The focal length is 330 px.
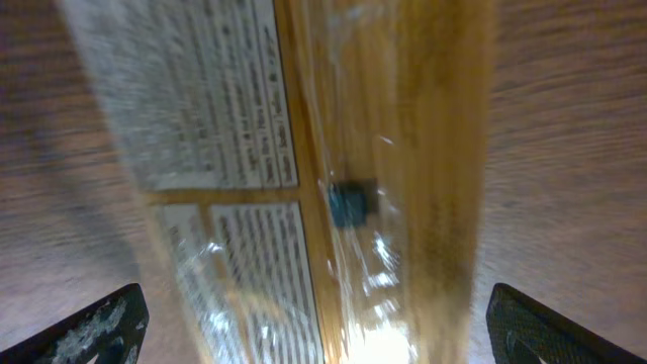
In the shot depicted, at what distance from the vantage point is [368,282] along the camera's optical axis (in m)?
0.071

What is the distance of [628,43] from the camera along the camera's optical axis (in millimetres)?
89

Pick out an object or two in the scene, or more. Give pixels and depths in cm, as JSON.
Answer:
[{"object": "orange packet", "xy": [302, 182], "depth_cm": 6.1}]

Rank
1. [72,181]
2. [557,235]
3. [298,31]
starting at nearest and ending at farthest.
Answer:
[298,31] < [72,181] < [557,235]

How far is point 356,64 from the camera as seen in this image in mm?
55

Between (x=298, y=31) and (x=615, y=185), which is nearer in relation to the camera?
(x=298, y=31)

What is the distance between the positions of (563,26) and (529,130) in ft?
0.092

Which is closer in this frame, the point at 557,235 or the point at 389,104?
the point at 389,104

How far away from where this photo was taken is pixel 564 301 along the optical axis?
122 millimetres

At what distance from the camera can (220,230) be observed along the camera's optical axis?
0.064 metres

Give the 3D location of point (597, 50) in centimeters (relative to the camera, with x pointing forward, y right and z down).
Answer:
(8.9, 7.6, -3.6)

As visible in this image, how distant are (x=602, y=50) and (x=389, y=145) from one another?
7.5 centimetres

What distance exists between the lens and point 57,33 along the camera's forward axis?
0.077 meters

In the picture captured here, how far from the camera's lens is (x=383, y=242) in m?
0.067

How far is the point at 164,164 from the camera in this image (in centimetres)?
6.1

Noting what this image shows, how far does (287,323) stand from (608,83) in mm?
109

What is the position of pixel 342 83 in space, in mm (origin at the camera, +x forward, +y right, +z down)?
(56, 4, -17)

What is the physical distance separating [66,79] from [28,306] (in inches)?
2.96
